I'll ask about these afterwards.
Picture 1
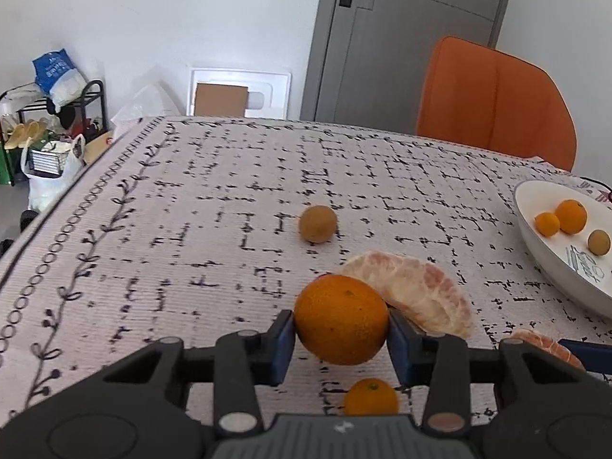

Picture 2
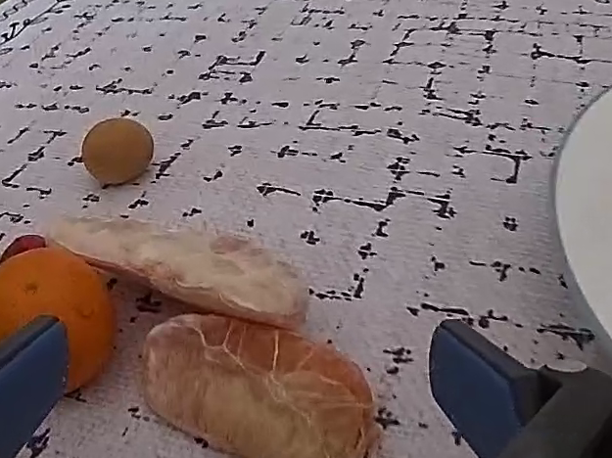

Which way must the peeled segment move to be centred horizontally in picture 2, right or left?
Right
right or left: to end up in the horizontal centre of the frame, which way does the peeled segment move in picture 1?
Left
